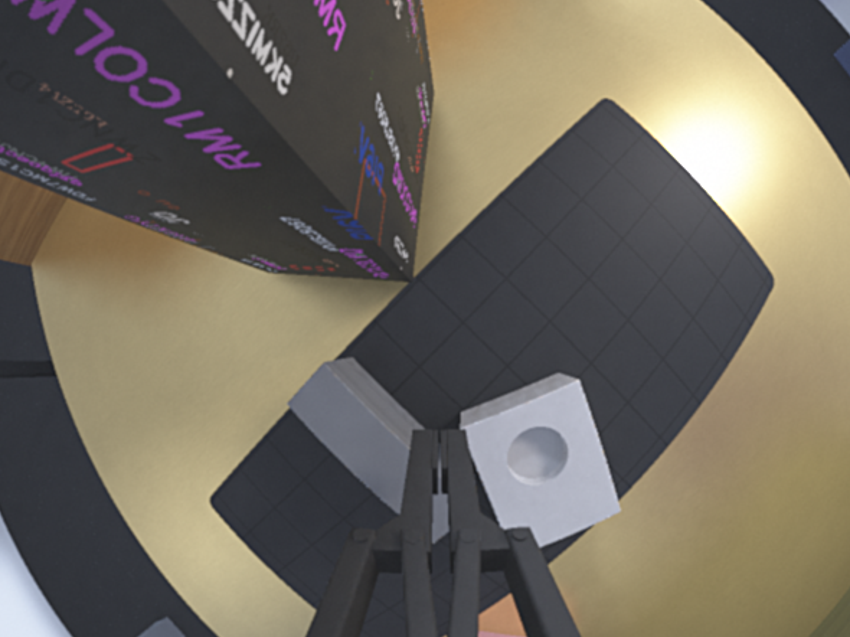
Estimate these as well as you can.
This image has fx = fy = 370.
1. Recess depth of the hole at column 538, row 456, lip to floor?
1.0 centimetres
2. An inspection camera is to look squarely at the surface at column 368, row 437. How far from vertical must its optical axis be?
0°
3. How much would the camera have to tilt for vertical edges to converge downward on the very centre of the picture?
7°
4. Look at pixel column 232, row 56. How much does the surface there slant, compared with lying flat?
90°
